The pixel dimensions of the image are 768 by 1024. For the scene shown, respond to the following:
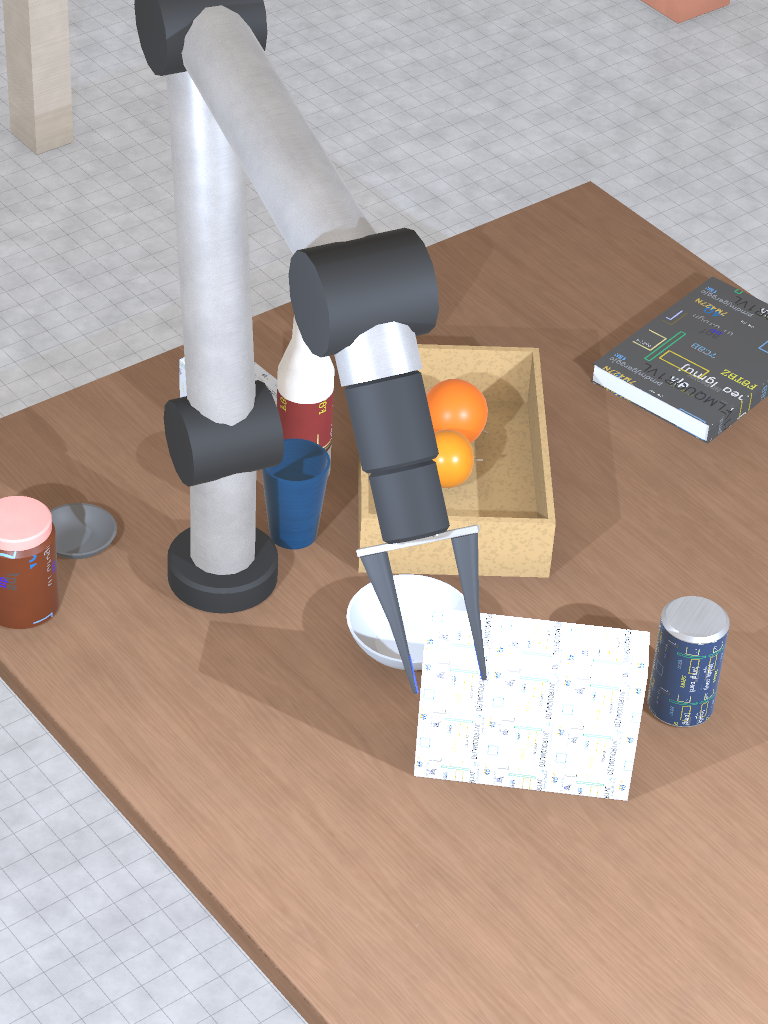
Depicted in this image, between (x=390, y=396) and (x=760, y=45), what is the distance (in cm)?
360.4

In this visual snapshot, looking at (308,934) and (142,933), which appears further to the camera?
(142,933)

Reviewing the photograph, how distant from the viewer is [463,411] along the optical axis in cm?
267.1

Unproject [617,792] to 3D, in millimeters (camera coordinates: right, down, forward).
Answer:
(222, 266, 2332)

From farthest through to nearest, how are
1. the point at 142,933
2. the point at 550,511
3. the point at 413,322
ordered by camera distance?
the point at 142,933
the point at 550,511
the point at 413,322

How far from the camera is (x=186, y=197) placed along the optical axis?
2254 millimetres

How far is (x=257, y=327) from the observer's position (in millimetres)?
2883

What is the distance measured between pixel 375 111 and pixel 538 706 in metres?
2.963

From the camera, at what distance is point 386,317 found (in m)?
1.938

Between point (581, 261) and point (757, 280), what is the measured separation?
1.712m

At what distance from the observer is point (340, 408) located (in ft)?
9.102

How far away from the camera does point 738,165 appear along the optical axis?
16.279 feet

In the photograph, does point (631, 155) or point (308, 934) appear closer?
point (308, 934)

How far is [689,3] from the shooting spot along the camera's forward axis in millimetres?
5367

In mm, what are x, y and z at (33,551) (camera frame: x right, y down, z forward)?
(-344, 39, 2414)

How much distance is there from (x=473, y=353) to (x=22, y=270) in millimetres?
2000

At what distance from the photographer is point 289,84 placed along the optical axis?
5.118m
